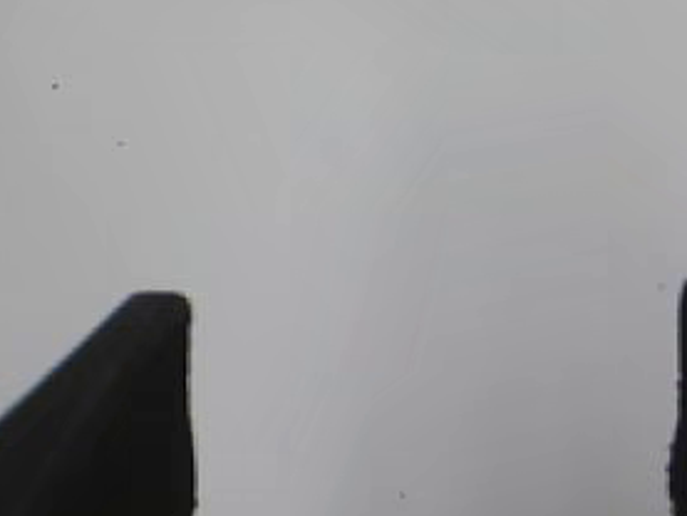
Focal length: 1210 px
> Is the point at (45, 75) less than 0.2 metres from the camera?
No.
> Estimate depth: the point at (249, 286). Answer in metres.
0.374 metres.
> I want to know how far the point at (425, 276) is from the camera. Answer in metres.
0.376 metres.
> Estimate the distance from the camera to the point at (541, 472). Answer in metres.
0.345 metres.
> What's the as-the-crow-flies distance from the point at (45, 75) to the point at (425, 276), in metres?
0.145 metres.
